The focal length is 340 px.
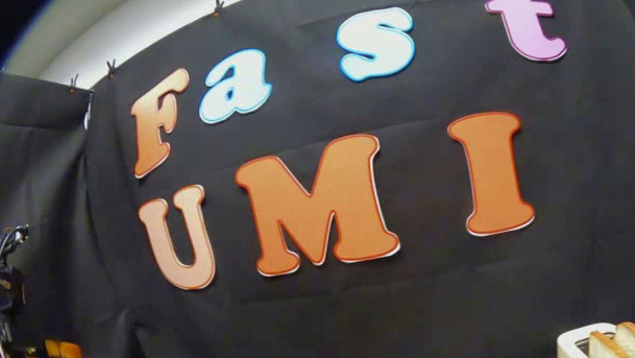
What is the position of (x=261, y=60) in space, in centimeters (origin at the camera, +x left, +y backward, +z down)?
(18.7, -88.9, -37.4)

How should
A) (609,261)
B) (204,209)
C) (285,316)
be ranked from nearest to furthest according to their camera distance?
(609,261), (285,316), (204,209)

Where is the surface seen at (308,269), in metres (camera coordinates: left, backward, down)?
(0.031, -0.790, 0.243)

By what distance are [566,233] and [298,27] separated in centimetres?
93.2

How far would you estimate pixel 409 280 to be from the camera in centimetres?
70.5

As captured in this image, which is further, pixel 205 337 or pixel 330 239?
pixel 205 337

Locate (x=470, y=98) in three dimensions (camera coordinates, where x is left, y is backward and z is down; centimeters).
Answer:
(-33.2, -69.2, -22.1)

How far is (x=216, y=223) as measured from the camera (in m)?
0.889

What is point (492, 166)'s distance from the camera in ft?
2.168

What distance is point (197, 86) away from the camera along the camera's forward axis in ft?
3.150

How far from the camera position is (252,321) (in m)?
0.848

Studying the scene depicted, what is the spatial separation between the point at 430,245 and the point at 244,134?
1.870 ft

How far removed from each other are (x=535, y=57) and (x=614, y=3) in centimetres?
42.8

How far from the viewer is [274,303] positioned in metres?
0.822

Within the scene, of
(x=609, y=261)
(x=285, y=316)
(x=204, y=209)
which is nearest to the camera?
(x=609, y=261)

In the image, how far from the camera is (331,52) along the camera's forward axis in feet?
2.681

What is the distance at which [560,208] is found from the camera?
60.3 cm

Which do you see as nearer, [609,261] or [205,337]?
[609,261]

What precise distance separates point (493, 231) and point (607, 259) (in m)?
0.316

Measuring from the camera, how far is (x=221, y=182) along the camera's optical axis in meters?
0.888

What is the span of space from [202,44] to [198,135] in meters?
0.362

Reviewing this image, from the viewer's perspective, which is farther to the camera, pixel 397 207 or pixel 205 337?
pixel 205 337

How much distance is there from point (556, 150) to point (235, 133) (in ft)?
2.645
